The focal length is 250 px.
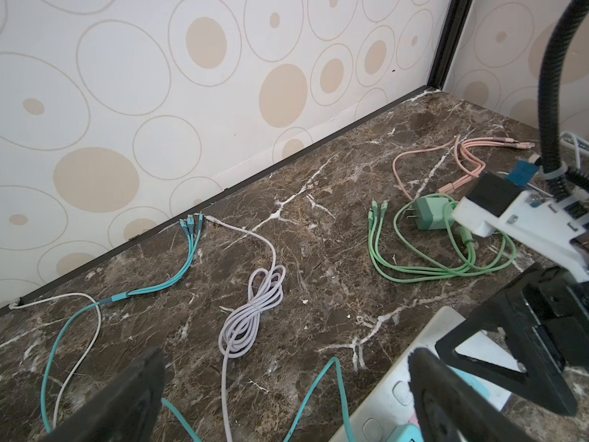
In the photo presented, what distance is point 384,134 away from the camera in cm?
51.7

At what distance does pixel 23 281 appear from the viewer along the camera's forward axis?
383 millimetres

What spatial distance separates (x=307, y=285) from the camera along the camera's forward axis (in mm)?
337

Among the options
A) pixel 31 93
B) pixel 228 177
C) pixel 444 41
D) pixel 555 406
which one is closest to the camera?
pixel 555 406

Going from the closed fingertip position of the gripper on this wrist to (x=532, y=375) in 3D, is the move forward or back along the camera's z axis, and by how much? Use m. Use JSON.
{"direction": "forward", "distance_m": 0.065}

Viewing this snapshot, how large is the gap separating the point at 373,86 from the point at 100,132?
1.748 feet

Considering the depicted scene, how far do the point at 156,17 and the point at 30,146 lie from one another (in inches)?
8.70

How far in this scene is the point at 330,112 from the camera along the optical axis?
54.5 centimetres

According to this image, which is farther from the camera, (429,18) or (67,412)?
(429,18)

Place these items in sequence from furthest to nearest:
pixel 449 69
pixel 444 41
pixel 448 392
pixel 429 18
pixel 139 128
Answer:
pixel 449 69
pixel 444 41
pixel 429 18
pixel 139 128
pixel 448 392

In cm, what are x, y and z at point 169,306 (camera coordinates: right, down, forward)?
(-17.4, 11.1, 33.9)

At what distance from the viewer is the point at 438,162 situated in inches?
17.75

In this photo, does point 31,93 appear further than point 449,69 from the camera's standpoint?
No

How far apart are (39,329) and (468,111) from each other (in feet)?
2.737

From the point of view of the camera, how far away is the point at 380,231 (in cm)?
37.0

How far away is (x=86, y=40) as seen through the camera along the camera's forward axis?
278 millimetres

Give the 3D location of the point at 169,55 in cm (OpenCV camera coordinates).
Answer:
(-17.0, -21.0, 33.0)

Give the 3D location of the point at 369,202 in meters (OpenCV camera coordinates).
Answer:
(0.124, -0.028, 0.414)

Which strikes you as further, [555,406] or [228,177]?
[228,177]

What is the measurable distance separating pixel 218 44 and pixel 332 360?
42.1 cm

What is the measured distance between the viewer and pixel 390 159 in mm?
470

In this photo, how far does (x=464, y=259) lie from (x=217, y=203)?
38.8 cm

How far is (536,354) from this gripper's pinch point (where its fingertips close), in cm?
16.4

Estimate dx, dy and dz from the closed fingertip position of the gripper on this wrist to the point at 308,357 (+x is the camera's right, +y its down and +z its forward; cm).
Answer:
(2.0, 9.5, 19.1)

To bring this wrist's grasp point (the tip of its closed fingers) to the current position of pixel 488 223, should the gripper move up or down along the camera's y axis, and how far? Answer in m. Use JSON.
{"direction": "up", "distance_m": 0.049}

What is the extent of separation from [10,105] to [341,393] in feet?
1.559

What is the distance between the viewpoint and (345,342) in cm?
29.0
